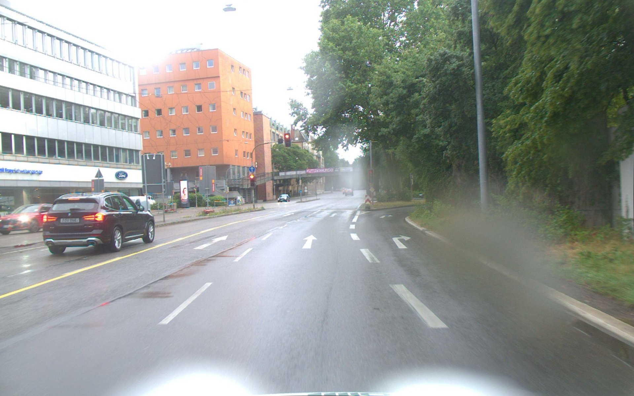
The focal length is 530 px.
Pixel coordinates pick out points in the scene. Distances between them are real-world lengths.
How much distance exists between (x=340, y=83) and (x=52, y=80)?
2912cm

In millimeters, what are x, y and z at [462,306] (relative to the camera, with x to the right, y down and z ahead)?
(1954, 1483, 7410)

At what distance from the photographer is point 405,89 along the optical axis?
97.5 feet

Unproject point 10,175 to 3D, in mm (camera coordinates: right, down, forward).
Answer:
(-24877, -1465, 42471)

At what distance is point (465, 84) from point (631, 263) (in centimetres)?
1410

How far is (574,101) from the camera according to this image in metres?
12.4

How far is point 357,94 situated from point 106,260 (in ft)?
142

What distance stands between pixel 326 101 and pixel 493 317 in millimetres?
51791

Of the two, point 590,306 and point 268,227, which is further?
point 268,227

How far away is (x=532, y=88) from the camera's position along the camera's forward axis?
15.2 m

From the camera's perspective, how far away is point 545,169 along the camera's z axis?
15041mm

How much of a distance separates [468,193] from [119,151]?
41.2 m

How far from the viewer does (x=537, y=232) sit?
1379cm

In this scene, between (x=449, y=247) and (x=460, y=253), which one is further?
(x=449, y=247)

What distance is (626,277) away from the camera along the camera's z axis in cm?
756

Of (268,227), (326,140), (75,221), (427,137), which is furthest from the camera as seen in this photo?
(326,140)

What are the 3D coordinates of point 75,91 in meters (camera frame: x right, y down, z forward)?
(-26.13, -10.43, 56.43)

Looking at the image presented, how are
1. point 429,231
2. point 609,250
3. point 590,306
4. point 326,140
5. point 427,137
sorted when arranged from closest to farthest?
point 590,306 < point 609,250 < point 429,231 < point 427,137 < point 326,140

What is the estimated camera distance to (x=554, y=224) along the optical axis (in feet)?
47.6

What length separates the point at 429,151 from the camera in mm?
30410

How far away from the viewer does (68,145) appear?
54.7 meters

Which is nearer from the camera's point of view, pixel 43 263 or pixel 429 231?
pixel 43 263

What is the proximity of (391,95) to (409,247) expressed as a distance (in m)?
15.6
